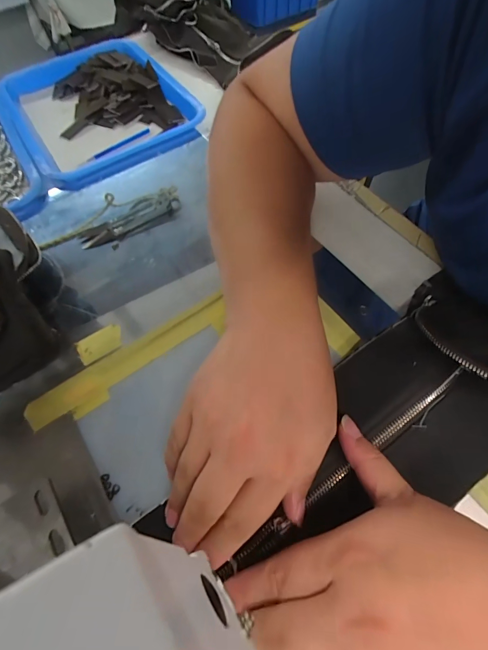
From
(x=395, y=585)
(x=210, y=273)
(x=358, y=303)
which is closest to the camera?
(x=395, y=585)

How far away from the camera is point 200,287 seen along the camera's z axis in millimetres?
310

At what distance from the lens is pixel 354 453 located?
9.10 inches

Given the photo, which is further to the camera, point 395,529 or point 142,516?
point 142,516

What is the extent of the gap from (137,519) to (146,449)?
0.150 ft

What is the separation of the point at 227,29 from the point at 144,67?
0.202 meters

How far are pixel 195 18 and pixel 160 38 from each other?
0.082 m

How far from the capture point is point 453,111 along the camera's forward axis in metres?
0.184

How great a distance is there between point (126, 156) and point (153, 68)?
19.4 centimetres

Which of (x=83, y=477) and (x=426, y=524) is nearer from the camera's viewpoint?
(x=426, y=524)

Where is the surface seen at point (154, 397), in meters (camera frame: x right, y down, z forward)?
(-0.073, 0.058, 0.273)

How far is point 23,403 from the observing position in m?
0.273

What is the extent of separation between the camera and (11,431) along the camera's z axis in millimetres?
262

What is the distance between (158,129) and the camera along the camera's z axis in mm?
445

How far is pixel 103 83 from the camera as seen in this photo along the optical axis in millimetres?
472

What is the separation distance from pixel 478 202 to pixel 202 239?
0.236 m

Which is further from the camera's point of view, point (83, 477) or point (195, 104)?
point (195, 104)

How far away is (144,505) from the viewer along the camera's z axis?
0.237 m

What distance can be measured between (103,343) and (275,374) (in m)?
0.170

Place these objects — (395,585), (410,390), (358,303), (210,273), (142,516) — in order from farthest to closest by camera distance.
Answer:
(358,303)
(210,273)
(410,390)
(142,516)
(395,585)

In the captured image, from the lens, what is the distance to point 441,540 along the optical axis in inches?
6.96

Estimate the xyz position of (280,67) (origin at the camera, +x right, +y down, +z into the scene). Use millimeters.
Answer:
(33, -234, 281)

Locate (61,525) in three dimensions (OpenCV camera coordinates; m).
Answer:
(-0.107, 0.117, 0.201)
